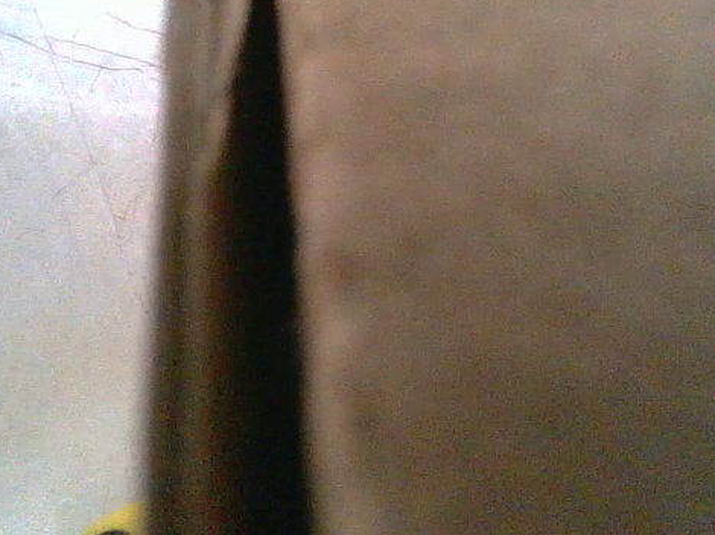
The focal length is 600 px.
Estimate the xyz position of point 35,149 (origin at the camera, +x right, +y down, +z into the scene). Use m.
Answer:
(-0.051, -0.019, 0.091)

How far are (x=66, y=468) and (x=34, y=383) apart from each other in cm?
1.7

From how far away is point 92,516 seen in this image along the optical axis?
0.10m

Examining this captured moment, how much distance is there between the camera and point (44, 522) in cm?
9.9

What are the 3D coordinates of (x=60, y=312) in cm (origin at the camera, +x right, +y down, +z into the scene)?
(-5.0, 0.7, 9.7)

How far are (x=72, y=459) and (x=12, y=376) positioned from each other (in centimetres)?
1.9

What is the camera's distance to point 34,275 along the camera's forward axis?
0.306 feet

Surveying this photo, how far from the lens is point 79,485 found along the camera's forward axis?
0.10 metres

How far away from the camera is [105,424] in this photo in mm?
105

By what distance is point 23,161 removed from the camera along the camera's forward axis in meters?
0.09

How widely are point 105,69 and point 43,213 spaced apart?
1.04 inches

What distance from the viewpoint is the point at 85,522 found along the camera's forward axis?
10.4 cm

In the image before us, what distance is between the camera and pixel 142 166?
4.07 inches

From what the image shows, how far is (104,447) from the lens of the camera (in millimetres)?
105

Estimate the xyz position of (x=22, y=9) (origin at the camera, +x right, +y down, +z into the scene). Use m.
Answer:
(-0.052, -0.040, 0.087)
